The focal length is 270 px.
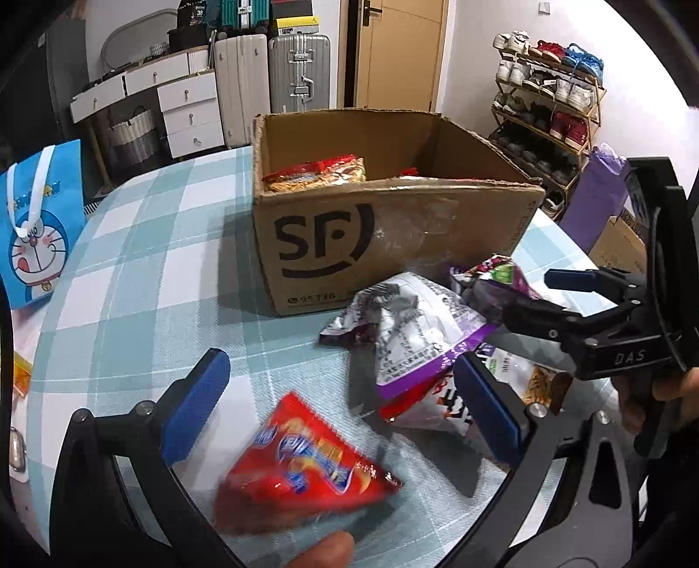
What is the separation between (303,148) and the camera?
248 millimetres

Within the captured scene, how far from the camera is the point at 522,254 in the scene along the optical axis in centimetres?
25.4

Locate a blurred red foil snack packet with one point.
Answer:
(302, 463)

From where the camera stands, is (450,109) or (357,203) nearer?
(357,203)

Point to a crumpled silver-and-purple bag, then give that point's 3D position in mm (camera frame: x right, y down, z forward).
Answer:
(406,331), at (34, 30, 135)

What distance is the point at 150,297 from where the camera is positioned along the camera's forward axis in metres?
0.200

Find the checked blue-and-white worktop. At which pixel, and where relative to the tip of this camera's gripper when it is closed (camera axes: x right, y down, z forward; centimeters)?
[131,270], offset (-22.1, -3.8, 9.0)

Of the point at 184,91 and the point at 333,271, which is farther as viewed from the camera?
the point at 184,91

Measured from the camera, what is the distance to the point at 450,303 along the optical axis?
0.146 m

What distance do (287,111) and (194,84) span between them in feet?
1.969

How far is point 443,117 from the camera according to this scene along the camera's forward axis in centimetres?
24.3

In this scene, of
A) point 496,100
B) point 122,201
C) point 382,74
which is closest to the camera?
point 122,201

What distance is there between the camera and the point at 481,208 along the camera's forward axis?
150 mm

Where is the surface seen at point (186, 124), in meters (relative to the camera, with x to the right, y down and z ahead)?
(-0.914, -0.883, 1.213)

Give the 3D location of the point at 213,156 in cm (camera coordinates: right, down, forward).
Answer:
(-23.1, -21.3, 41.3)

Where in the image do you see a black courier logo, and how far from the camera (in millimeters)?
[362,234], 148 millimeters

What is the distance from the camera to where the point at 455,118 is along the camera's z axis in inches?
76.85

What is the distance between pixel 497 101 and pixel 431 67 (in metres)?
0.922

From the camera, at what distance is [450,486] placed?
0.114m

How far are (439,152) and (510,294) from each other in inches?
7.73

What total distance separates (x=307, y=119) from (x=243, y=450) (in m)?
0.273
